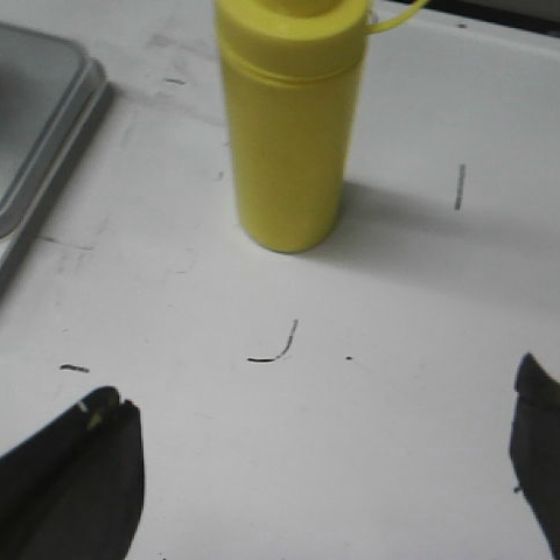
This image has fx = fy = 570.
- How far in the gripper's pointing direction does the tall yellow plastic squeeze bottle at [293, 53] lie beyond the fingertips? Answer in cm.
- 12.9 centimeters.
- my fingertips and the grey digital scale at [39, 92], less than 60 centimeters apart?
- Yes.
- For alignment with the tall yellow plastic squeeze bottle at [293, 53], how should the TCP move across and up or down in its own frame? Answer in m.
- Left 0.011 meters; up 0.070 meters.
